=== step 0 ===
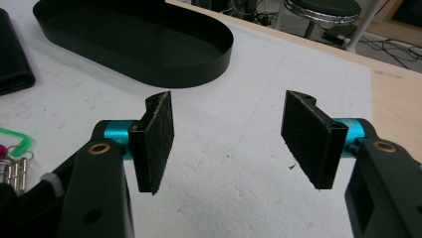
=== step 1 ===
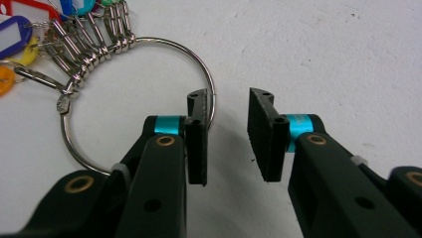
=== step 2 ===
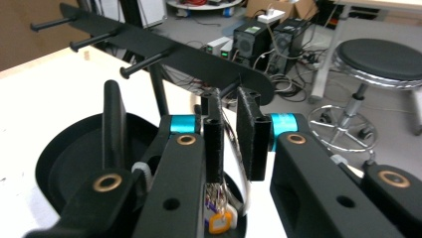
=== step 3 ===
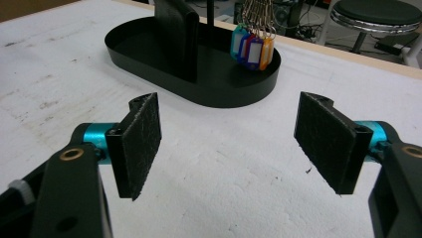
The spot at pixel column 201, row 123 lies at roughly 9.7 inches from the camera.
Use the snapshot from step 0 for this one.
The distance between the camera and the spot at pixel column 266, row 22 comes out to 75.8 inches.
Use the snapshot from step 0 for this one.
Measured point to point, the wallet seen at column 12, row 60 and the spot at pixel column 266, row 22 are 78.8 inches apart.
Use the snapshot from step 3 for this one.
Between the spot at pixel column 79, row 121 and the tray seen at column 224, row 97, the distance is 6.8 inches.
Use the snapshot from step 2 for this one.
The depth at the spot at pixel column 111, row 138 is 8.8 inches.
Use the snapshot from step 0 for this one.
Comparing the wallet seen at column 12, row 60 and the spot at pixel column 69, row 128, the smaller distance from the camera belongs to the spot at pixel column 69, row 128.
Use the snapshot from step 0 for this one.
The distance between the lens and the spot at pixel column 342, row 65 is 12.6 inches.
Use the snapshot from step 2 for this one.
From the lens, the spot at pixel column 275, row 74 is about 64.6 inches away.
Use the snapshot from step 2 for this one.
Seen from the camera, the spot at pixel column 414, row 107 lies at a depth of 54.6 inches.
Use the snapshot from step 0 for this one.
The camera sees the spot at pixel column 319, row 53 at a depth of 13.4 inches.
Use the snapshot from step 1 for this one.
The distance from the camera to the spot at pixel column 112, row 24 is 5.4 inches.
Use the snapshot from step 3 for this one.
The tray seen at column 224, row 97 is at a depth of 10.0 inches.
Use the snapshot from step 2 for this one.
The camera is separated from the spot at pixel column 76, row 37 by 67.6 inches.
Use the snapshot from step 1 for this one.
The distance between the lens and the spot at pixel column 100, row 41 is 5.2 inches.
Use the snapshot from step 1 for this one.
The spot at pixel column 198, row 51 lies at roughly 5.4 inches from the camera.
